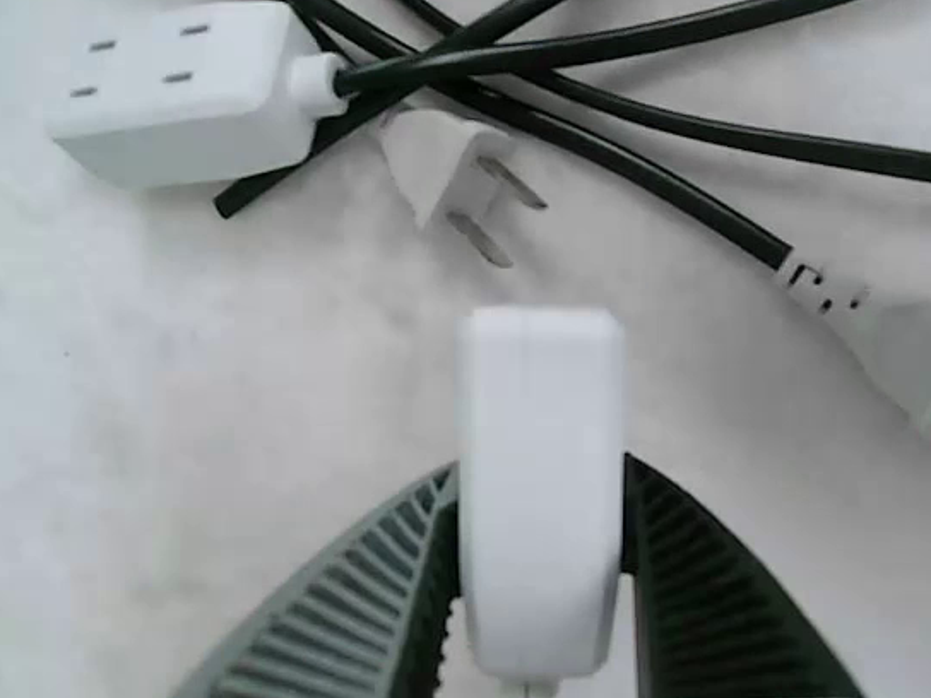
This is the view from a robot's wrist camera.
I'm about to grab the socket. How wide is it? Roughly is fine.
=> ~0.03 metres
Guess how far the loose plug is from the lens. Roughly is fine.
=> ~0.16 metres
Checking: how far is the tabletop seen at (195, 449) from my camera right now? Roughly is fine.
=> ~0.18 metres
